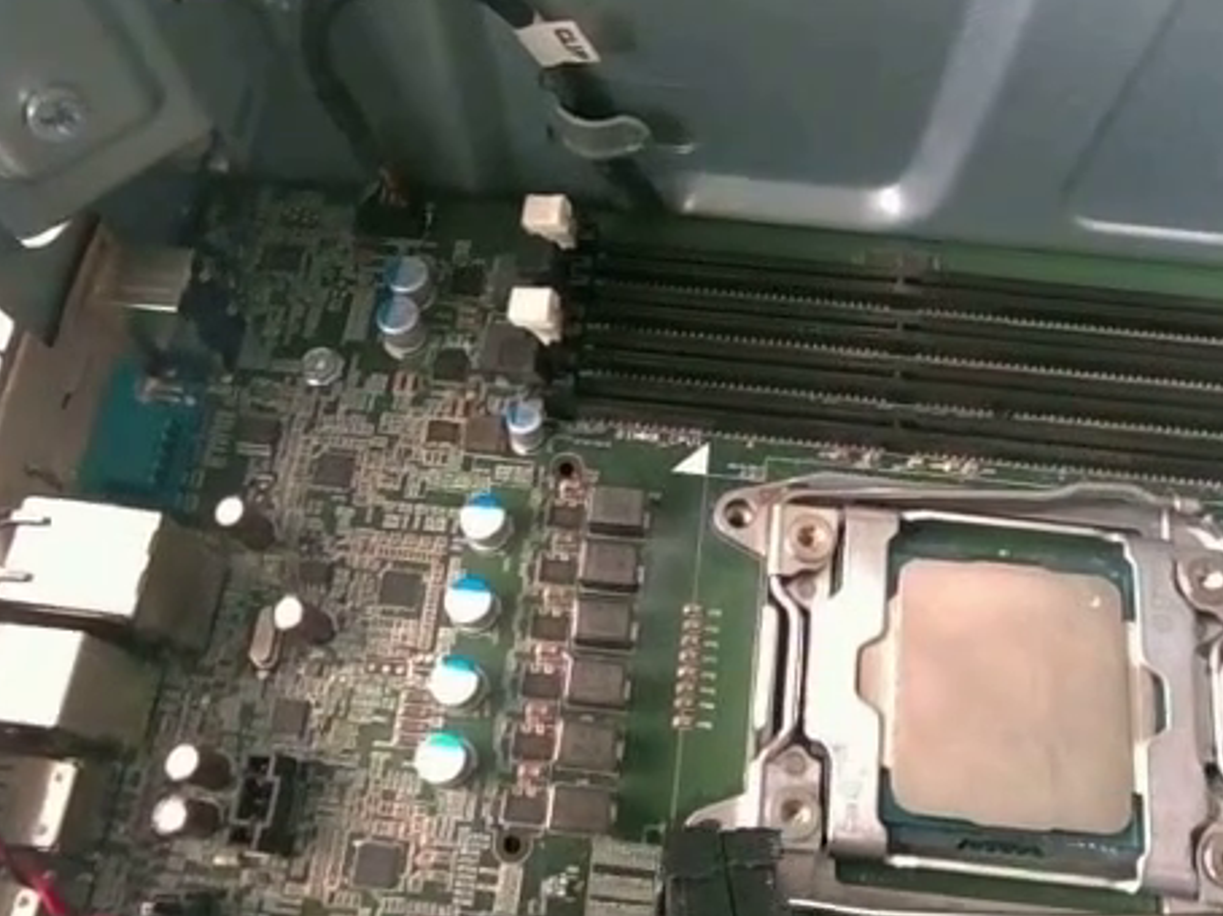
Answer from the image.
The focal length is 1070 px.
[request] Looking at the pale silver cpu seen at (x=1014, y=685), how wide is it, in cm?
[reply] roughly 3.9 cm
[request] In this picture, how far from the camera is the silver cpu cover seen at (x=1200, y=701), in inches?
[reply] Somewhere near 6.9 in.
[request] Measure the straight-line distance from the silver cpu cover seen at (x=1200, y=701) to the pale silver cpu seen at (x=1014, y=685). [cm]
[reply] About 3.1 cm, straight-line.
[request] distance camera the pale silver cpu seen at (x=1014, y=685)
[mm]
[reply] Close to 176 mm.
